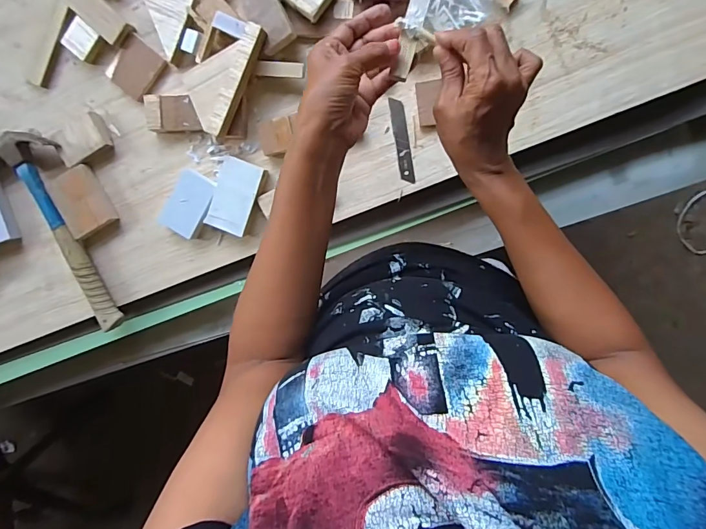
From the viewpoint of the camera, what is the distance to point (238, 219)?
530 mm

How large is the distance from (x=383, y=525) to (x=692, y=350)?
1436 millimetres

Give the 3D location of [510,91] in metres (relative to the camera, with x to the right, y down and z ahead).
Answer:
(0.122, -0.134, 0.325)

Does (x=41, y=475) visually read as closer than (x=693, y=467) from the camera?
No

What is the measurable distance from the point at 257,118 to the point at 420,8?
262mm

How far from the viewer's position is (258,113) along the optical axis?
0.538m

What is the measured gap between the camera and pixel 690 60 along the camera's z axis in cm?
47.1

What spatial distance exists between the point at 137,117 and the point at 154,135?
0.032m

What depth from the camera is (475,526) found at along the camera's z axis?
0.178 meters

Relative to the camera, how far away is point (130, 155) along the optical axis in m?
0.568

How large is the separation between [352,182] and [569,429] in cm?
39.0

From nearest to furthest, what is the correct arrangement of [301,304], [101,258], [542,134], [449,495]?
1. [449,495]
2. [301,304]
3. [542,134]
4. [101,258]

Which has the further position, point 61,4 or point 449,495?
point 61,4

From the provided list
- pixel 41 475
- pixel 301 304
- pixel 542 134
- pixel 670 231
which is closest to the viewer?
pixel 301 304

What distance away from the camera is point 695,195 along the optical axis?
117.1cm

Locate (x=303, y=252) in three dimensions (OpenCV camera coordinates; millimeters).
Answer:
(-42, -10, 357)

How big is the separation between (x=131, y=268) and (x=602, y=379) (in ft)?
1.869

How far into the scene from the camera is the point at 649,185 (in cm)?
53.8

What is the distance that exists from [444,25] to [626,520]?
0.458m

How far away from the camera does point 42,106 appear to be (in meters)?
0.568

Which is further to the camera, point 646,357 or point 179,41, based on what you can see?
point 179,41

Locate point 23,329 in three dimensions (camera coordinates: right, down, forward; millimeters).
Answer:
(-469, 93, 599)

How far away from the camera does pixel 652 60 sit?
47.7cm
